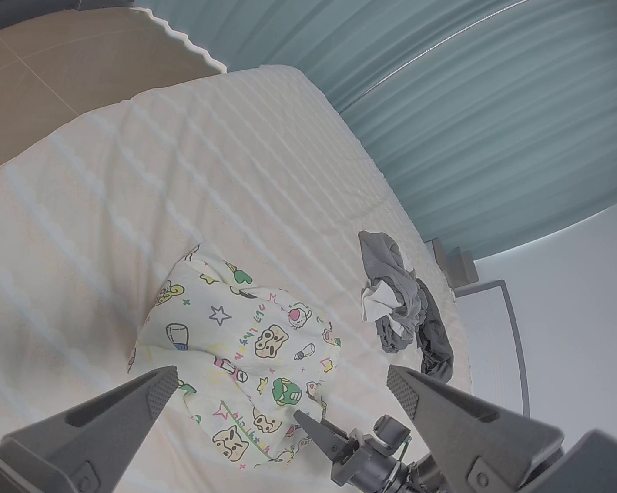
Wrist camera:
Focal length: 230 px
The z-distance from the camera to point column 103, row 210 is 20.7 cm.
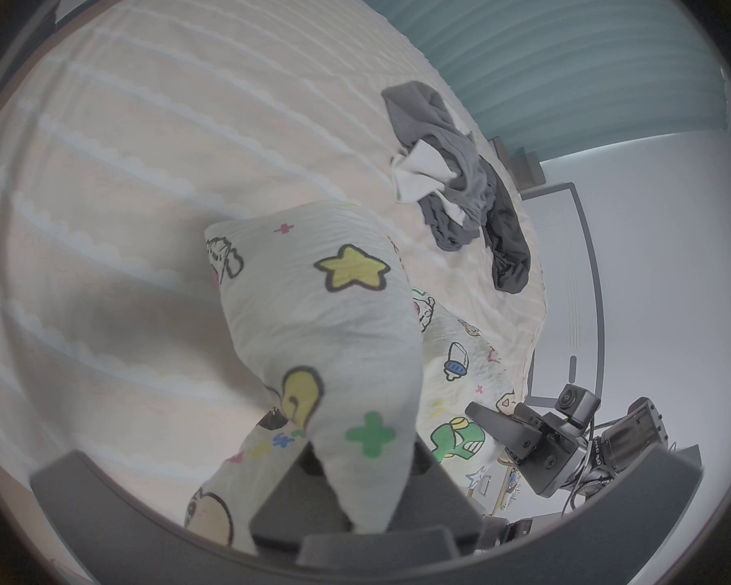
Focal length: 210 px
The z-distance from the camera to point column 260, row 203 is 17.9 cm.
